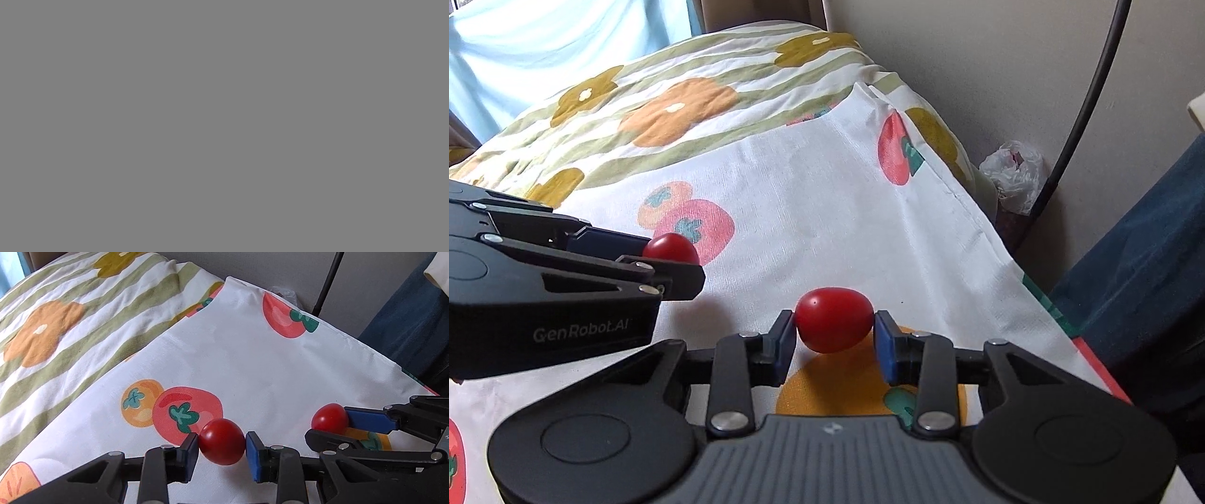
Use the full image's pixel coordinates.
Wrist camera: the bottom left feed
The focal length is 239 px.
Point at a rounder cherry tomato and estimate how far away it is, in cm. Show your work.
Position in the image: (222, 441)
Opposite edges: (205, 425), (239, 459)
Span in the image = √((239 - 205)² + (459 - 425)²) = 48 px
Physical span ≈ 3.1 cm
Depth = focal length · physical span / span in the image = 239 · 3.1 / 48 = 15.4 cm
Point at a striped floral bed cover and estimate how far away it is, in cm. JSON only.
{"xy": [67, 297], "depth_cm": 59.7}
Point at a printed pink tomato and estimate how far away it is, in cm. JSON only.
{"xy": [186, 415], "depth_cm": 19.7}
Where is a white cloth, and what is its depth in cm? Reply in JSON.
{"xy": [259, 361], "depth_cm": 23.2}
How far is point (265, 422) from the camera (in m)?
0.195
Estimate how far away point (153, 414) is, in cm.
19.6
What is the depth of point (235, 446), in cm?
14.3
